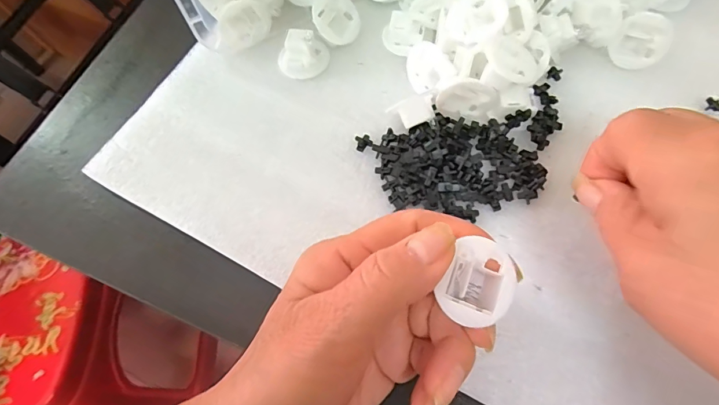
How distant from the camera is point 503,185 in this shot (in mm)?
230

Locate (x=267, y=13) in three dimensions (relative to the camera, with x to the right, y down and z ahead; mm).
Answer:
(-58, -120, 274)

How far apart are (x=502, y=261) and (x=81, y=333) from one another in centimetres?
60.3

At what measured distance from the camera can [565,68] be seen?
261 millimetres

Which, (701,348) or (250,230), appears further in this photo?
(250,230)

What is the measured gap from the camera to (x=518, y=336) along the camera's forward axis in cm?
20.1

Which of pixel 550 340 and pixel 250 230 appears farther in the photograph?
pixel 250 230

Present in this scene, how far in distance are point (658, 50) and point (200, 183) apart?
28.2 cm

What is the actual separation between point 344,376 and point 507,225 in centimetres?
12.5

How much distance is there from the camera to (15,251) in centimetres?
61.2

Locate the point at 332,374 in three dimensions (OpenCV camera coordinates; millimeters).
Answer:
(-9, 59, 145)

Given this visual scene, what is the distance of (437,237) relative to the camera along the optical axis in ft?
0.484

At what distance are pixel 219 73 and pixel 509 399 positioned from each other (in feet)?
0.829

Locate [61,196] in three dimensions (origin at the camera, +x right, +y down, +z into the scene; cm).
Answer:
(-18.3, -0.3, 26.7)

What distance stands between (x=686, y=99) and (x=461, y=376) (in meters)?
0.217

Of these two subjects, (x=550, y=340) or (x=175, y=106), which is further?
(x=175, y=106)

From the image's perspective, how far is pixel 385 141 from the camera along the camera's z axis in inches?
9.74

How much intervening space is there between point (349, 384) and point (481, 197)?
12.5cm

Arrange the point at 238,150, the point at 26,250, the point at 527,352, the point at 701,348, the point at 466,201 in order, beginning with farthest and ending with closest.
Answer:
1. the point at 26,250
2. the point at 238,150
3. the point at 466,201
4. the point at 527,352
5. the point at 701,348

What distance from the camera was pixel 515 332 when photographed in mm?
201

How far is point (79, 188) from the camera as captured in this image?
10.52 inches

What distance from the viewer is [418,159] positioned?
240 millimetres

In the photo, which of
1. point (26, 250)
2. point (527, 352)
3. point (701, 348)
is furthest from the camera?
point (26, 250)
